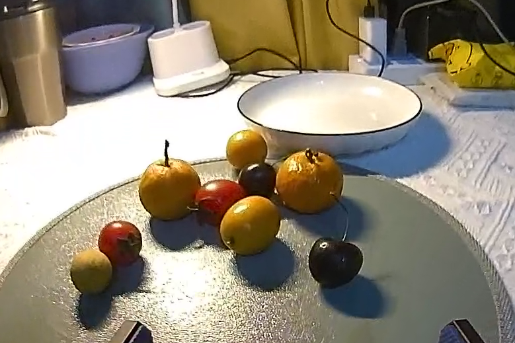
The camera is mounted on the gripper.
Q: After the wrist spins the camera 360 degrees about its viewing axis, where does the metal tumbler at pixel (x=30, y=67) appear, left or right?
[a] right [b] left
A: b
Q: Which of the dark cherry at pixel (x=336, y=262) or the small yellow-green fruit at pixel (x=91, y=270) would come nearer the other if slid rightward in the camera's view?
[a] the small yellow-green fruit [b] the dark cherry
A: a
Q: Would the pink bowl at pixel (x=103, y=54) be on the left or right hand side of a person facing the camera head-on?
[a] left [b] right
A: b
